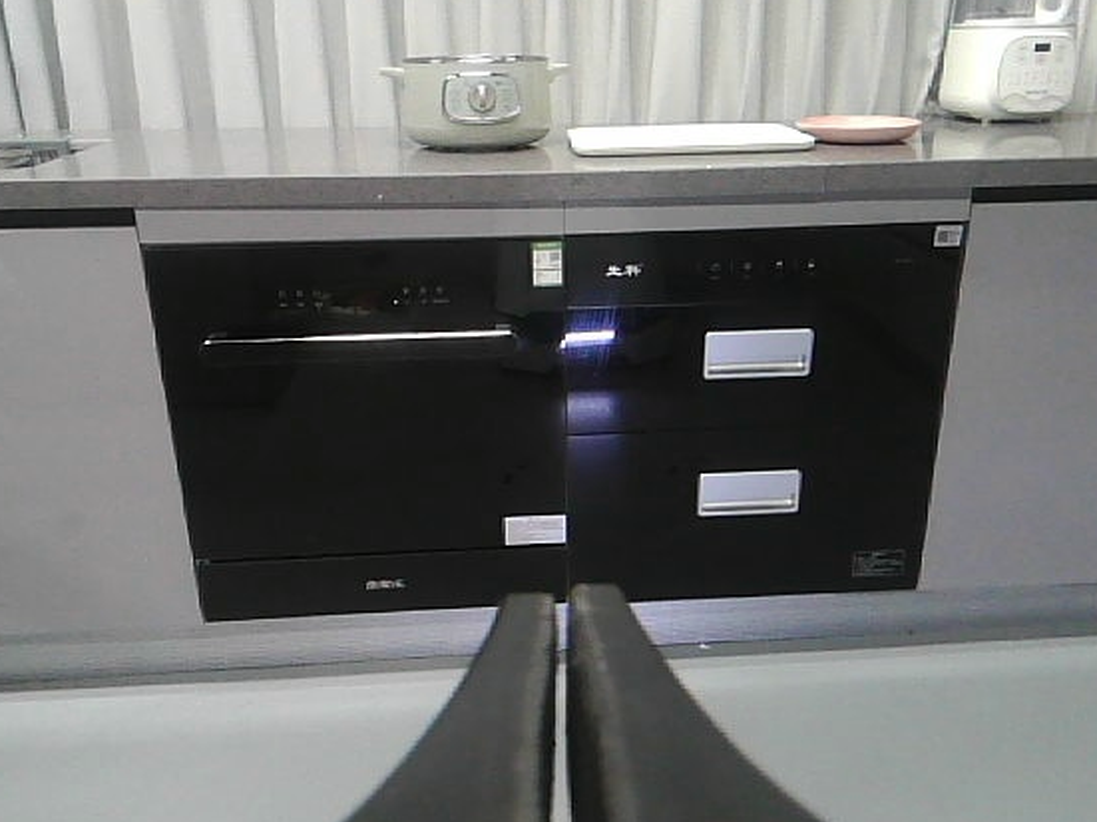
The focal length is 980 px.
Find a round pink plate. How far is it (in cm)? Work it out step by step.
Position in the image: (837, 130)
Opposite edges: (799, 129), (916, 129)
Size in pixels = 916 - 799 = 117 px
Actual size ~ 17.9 cm
Distance from the camera = focal length * actual size / size in pixels = 980 * 17.9 / 117 = 149.9 cm
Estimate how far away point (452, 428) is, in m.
1.500
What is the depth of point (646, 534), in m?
1.599
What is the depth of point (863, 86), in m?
1.972
